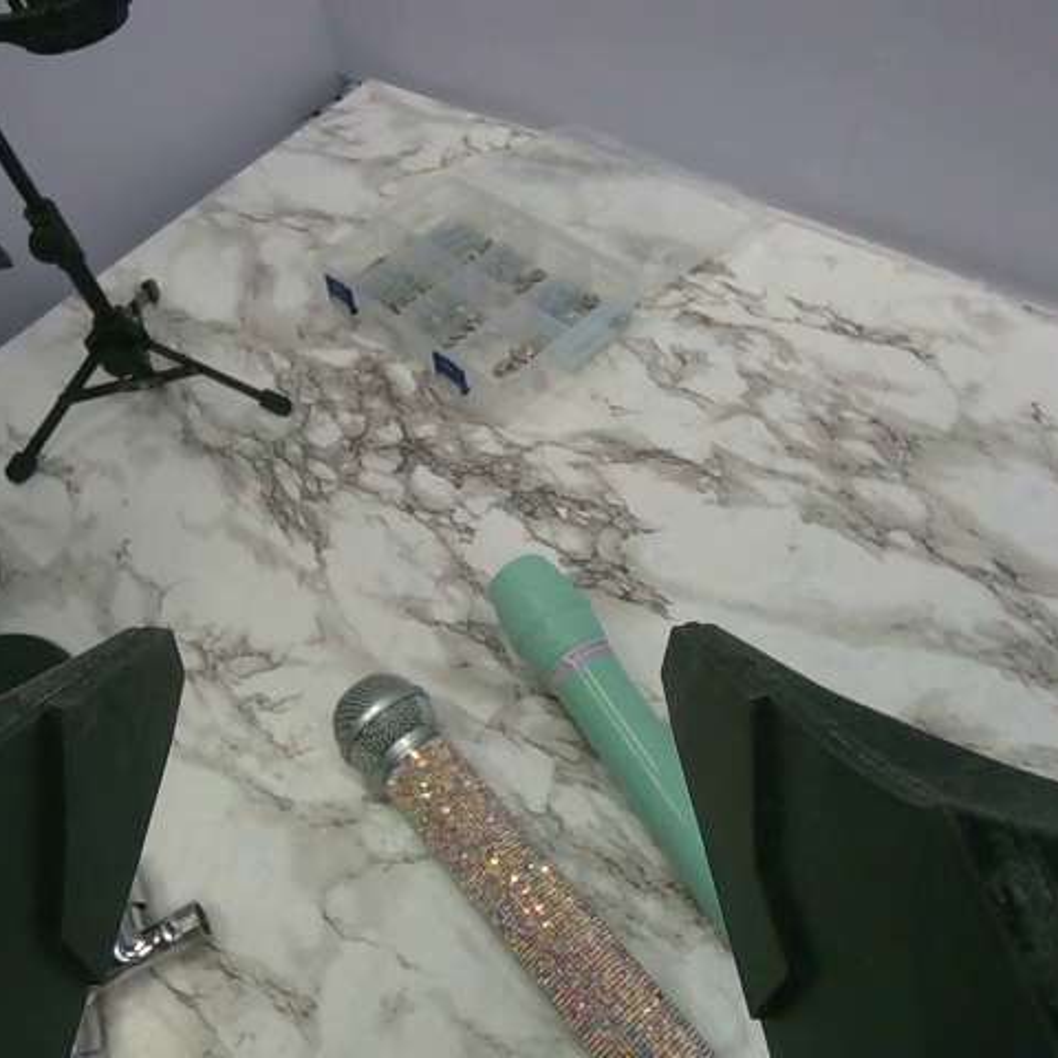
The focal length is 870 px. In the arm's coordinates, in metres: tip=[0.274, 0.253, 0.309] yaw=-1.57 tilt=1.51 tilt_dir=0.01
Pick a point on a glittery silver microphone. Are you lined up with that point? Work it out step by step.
Glittery silver microphone: at (541, 915)
Where the gripper would land, going straight down: (528, 951)
Error right in the image: about 0.007 m
Error up in the image: about 0.013 m
Image right, in the arm's axes = (cos(yaw), sin(yaw)) = (cos(-1.57), sin(-1.57)) = (0.001, -1.000)
Image up, in the arm's axes = (-sin(yaw), cos(yaw)) = (1.000, 0.001)
Move = error right * image right + error up * image up = 0.007 * (0.001, -1.000) + 0.013 * (1.000, 0.001) = (0.013, -0.007) m
Target = tip + move = (0.274, 0.253) + (0.013, -0.007) = (0.287, 0.246) m
Distance to move = sqrt(0.013^2 + (-0.007)^2) = 0.015 m
Lined up (within 0.02 m)? 0.015 < 0.02, so yes
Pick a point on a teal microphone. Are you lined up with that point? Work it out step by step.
Teal microphone: at (549, 622)
Where the gripper would land, going straight down: (528, 951)
Error right in the image: about 0.021 m
Error up in the image: about 0.148 m
Image right, in the arm's axes = (cos(yaw), sin(yaw)) = (cos(-1.57), sin(-1.57)) = (0.001, -1.000)
Image up, in the arm's axes = (-sin(yaw), cos(yaw)) = (1.000, 0.001)
Move = error right * image right + error up * image up = 0.021 * (0.001, -1.000) + 0.148 * (1.000, 0.001) = (0.148, -0.021) m
Target = tip + move = (0.274, 0.253) + (0.148, -0.021) = (0.422, 0.232) m
Distance to move = sqrt(0.148^2 + (-0.021)^2) = 0.149 m
Lined up (within 0.02 m)? 0.149 >= 0.02, so no
